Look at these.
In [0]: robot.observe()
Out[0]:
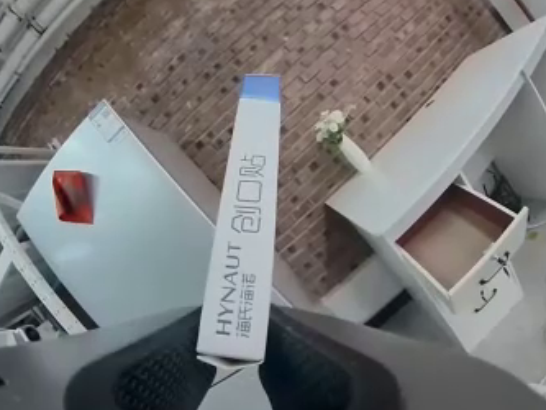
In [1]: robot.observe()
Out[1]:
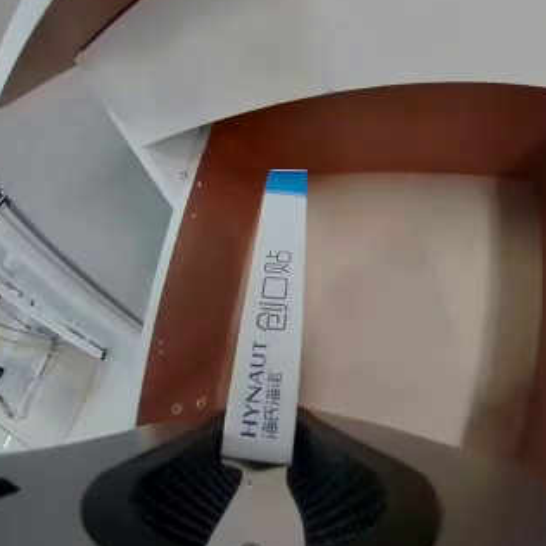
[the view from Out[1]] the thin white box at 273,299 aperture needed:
23mm
